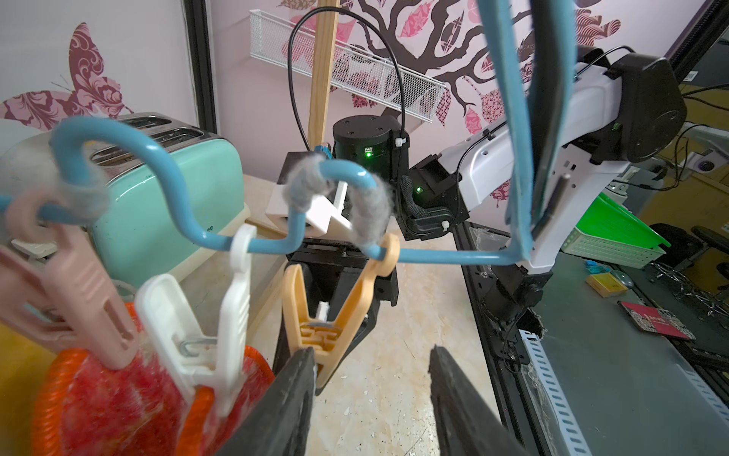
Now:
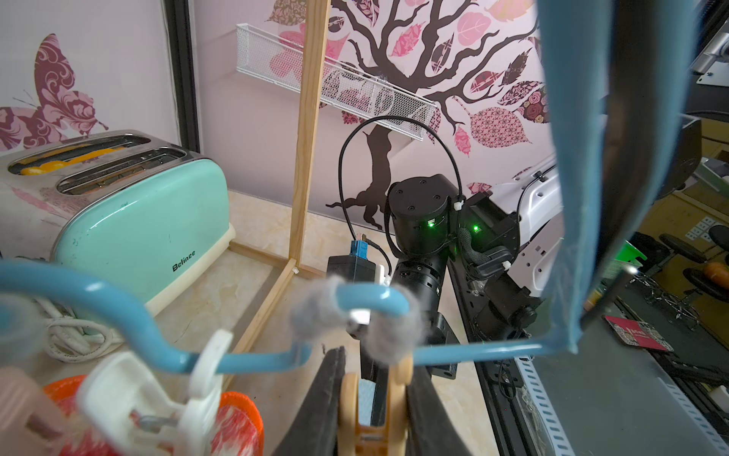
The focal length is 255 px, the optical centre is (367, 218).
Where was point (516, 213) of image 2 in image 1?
moved
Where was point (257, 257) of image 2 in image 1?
[270, 235]
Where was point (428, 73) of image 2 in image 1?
[438, 53]
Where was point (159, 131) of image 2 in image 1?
[179, 116]
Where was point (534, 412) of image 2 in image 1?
[539, 388]
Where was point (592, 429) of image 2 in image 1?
[600, 408]
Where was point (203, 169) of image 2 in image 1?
[219, 147]
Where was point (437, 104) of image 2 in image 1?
[447, 84]
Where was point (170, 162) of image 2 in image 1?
[189, 140]
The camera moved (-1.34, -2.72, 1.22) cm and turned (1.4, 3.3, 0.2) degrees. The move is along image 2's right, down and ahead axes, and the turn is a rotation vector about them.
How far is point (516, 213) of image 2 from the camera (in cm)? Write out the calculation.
Match in image 1: it moved, so can't triangulate
Depth by eye: about 29.1 cm
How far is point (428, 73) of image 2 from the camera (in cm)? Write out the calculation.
Match in image 1: (438, 53)
Lens distortion: small, but non-square pixels can throw off triangulation
Depth by eye: about 58.9 cm
